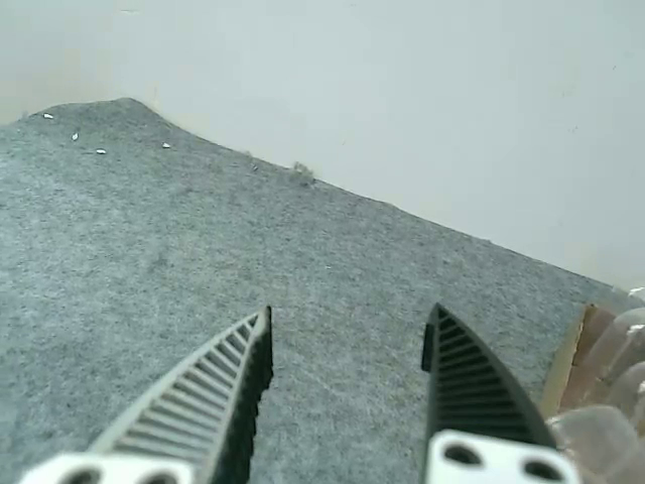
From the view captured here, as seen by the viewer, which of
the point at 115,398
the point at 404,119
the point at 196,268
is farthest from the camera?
the point at 404,119

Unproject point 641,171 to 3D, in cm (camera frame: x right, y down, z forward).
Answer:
(29.3, -6.6, 41.5)

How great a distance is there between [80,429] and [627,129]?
1.562ft

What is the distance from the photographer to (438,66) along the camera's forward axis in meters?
0.455

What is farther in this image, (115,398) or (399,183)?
(399,183)

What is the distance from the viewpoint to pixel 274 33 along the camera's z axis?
1.675 ft

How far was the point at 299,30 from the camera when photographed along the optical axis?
497mm

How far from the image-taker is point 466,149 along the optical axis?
482mm

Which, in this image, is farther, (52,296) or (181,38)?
(181,38)

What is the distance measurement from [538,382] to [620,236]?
20.9cm

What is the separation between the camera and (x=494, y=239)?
50.8cm

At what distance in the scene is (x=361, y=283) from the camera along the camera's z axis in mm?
381

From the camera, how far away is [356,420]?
0.894 feet

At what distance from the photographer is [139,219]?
15.38 inches

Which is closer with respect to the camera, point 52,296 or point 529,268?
point 52,296

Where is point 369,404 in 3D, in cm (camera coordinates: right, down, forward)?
(3.1, 10.0, 28.4)

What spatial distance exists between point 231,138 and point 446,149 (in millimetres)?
275

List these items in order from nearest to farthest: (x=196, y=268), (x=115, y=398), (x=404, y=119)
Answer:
(x=115, y=398), (x=196, y=268), (x=404, y=119)

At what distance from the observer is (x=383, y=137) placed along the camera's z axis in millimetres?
515

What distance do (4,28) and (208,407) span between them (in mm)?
788

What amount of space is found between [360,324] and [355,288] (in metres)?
0.040

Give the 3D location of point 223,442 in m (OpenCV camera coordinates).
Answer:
(-0.017, 0.035, 0.081)

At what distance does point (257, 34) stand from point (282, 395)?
414 mm
